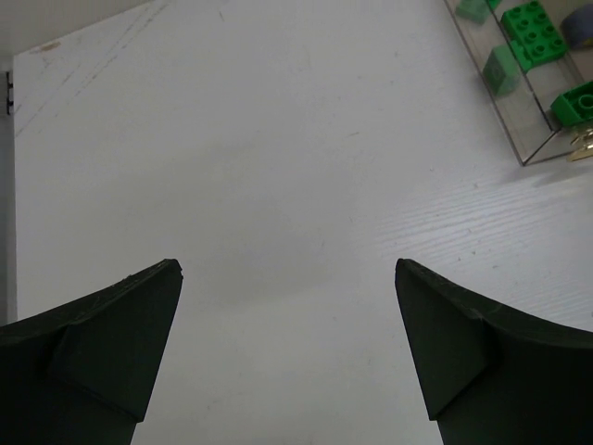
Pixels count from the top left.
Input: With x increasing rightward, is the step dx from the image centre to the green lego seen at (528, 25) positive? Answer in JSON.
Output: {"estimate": "yes"}
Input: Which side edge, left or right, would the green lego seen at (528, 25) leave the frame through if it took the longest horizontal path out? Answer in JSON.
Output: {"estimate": "left"}
